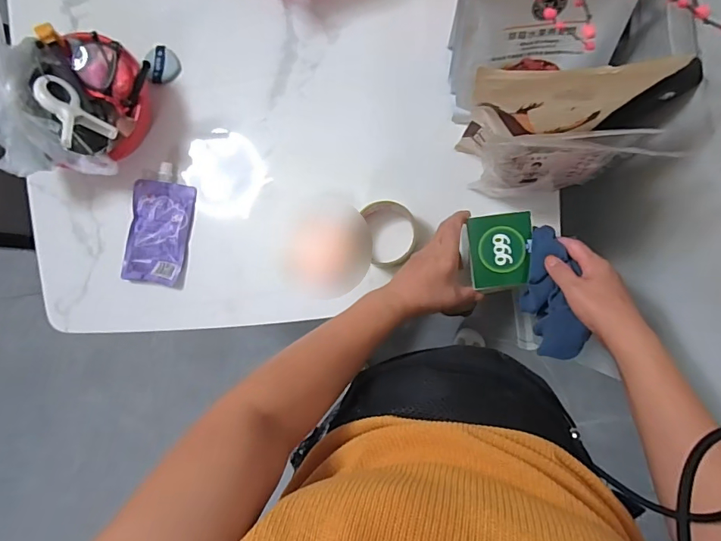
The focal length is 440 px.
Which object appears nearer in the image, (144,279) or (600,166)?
(600,166)

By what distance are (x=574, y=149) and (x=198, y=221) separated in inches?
19.59

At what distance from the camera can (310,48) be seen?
0.635 meters

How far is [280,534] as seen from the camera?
0.235 meters

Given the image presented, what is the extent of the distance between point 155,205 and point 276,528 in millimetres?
527

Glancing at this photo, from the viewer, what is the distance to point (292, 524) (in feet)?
0.787

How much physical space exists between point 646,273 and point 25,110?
792mm

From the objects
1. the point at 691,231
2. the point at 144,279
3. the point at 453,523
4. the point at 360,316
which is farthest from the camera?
the point at 144,279

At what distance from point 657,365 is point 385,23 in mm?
556

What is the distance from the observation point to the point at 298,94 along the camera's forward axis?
634 millimetres

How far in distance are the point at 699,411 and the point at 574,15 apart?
0.394 m

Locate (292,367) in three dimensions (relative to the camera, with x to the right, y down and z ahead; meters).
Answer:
(-0.056, 0.081, 0.367)

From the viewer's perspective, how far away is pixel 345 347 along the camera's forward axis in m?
0.399

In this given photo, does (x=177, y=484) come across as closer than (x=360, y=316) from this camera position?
Yes

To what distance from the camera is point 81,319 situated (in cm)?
66.0

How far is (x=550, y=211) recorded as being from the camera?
582mm

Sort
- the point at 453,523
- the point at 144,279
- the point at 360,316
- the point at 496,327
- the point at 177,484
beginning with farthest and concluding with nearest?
the point at 496,327, the point at 144,279, the point at 360,316, the point at 177,484, the point at 453,523

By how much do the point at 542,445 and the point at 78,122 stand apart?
61.7 cm

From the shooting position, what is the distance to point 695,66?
43.7 centimetres

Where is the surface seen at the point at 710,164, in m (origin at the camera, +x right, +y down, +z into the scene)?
(0.357, -0.108, 0.439)

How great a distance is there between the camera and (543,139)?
1.431 ft

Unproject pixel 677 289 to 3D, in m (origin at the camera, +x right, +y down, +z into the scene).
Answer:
(0.365, 0.021, 0.497)

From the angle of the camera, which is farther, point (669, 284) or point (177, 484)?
point (669, 284)
